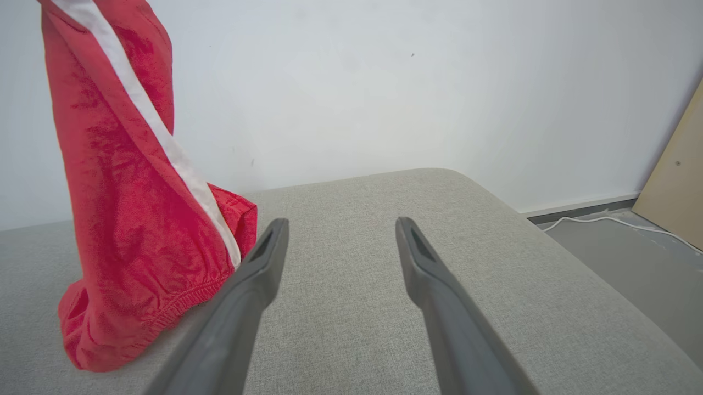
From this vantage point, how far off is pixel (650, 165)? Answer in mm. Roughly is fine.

About 932 mm

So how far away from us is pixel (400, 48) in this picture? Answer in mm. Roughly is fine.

About 572 mm

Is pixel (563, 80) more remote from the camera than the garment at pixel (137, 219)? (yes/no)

Yes

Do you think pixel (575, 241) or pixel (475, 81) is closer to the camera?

Pixel (475, 81)

